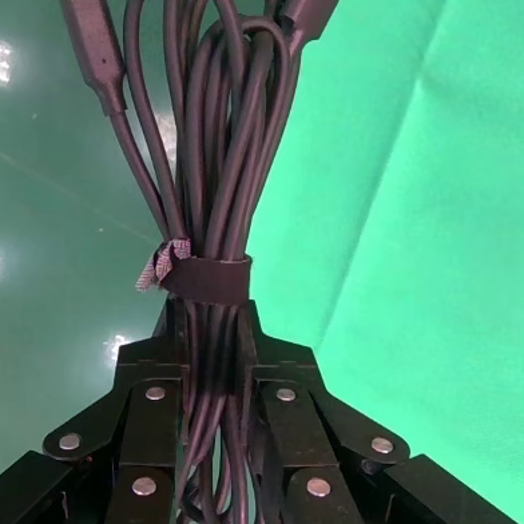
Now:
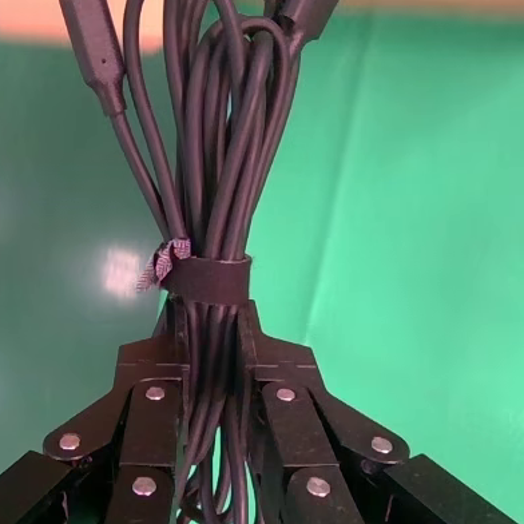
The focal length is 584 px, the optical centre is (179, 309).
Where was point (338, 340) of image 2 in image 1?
[465, 58]
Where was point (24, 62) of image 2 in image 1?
out of view
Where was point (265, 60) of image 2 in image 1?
moved
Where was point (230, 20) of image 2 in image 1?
moved
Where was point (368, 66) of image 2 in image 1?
out of view
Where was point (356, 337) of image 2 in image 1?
[484, 53]
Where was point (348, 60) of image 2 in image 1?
out of view
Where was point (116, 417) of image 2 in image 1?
on the gripper
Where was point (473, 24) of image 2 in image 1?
out of view
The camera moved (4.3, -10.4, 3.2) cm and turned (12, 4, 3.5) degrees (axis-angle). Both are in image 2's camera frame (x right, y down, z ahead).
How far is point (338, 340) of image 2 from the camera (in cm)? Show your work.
Match in image 1: (465, 58)
Lens distortion: small
Without the rotation = (465, 58) rotated by (-12, -4, -3.5) degrees = (389, 184)
Disparity in y = 184 − 340 = -156 px
Pixels from centre = 184 − 309 = -125 px
Depth = (focal length × move down − pixels from centre × move ahead) / disparity = (584 × (-10.4) − (-125) × 3.2) / (-156) = (-6073.6 − (-400)) / (-156) = -5673.6 / (-156) = 36.4 cm
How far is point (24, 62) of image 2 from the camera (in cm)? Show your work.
Match in image 1: out of view, so can't triangulate
Depth ≈ 43.2 cm
